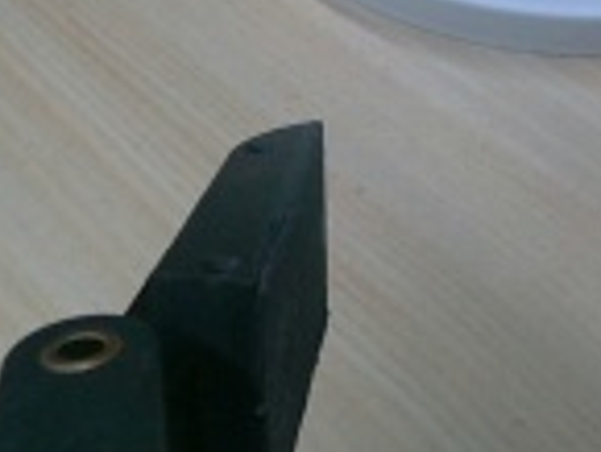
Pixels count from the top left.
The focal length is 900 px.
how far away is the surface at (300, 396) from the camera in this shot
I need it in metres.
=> 0.085 m.
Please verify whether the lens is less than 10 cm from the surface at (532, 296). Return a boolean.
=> False
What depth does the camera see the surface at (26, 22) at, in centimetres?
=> 22.1 cm.
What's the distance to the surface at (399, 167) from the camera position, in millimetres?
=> 181 mm.
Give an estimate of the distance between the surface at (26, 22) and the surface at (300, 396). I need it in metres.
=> 0.163 m.
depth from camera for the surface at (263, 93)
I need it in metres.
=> 0.197 m.
